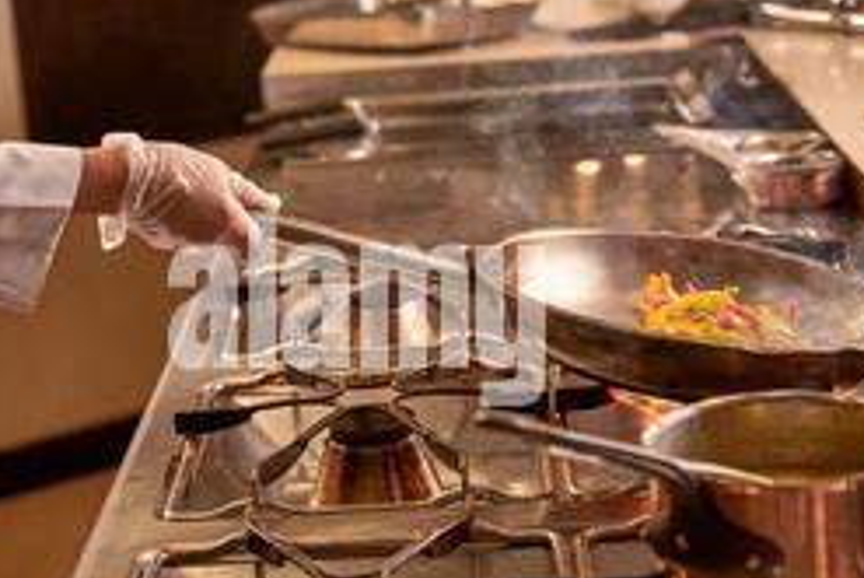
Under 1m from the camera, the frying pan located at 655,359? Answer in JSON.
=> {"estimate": false}
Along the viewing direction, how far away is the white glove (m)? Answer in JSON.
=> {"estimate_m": 2.13}
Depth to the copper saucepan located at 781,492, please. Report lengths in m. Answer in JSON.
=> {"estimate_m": 1.71}
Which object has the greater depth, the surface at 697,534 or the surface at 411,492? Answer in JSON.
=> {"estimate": "surface at 411,492"}
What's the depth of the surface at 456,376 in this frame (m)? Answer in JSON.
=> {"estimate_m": 2.22}
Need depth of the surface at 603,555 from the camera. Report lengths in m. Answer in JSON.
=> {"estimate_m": 1.92}
